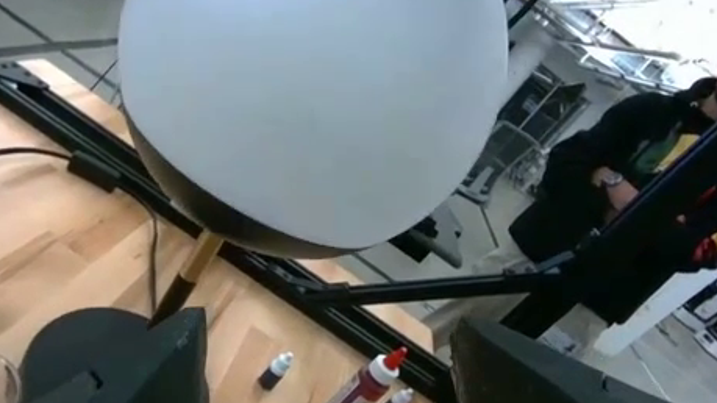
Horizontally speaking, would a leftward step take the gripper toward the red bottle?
nope
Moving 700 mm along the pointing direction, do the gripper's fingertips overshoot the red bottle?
yep
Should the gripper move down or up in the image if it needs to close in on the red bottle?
down
